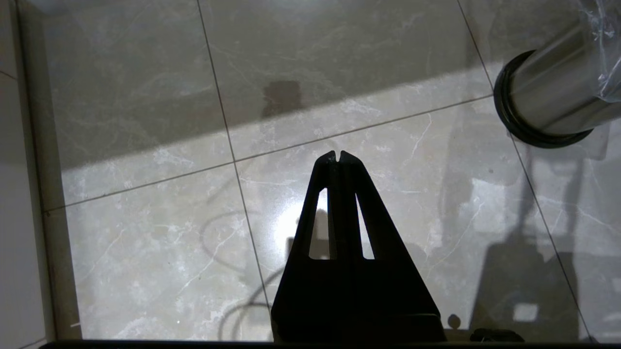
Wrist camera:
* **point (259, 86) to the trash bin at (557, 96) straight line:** 23 inches
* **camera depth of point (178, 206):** 27 inches
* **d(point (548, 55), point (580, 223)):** 14 inches
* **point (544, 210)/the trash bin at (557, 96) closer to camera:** the trash bin at (557, 96)
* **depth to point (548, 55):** 23 inches
